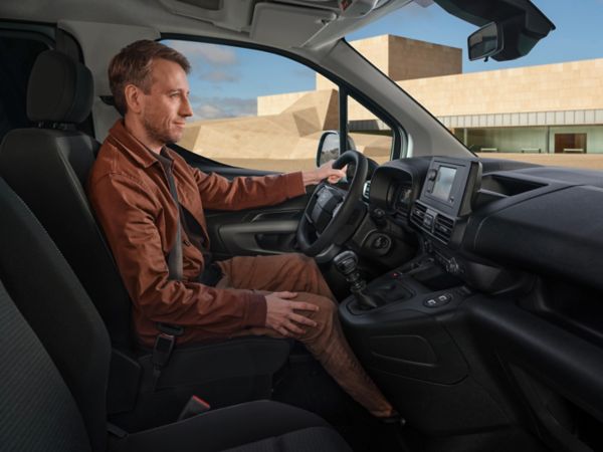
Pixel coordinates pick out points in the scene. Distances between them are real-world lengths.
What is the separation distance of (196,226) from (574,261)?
1.42 metres

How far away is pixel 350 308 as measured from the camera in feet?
5.81

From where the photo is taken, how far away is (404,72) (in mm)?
17766

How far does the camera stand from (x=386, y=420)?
1783 mm

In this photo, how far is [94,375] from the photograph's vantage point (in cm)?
99

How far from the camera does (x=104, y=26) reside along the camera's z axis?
2723mm

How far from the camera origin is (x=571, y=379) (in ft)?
3.38

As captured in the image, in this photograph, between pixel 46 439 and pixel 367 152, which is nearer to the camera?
pixel 46 439

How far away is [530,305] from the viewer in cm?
124

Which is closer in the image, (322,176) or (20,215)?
(20,215)

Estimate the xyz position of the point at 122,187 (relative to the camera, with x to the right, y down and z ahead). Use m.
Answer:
(-0.50, -0.11, 1.46)

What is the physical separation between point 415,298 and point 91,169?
1.05 m

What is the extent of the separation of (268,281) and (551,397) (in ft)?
3.67

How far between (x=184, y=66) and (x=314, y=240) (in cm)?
86

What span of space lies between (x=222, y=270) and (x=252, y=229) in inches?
22.3

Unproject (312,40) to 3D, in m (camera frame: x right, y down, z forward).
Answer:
(0.05, -0.96, 2.69)

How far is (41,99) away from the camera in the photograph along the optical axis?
1.52 meters

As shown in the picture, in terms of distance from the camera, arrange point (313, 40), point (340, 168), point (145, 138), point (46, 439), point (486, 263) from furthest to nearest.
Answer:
1. point (313, 40)
2. point (340, 168)
3. point (145, 138)
4. point (486, 263)
5. point (46, 439)

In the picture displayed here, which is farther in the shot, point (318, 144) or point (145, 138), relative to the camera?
point (318, 144)

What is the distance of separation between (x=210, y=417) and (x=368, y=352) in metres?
0.67

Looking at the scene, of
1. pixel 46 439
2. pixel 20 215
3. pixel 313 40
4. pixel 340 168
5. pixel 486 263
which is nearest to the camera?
pixel 46 439

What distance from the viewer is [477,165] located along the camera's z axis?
136cm

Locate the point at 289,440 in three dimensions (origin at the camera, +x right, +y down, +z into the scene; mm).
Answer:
(-23, 435, 1055)
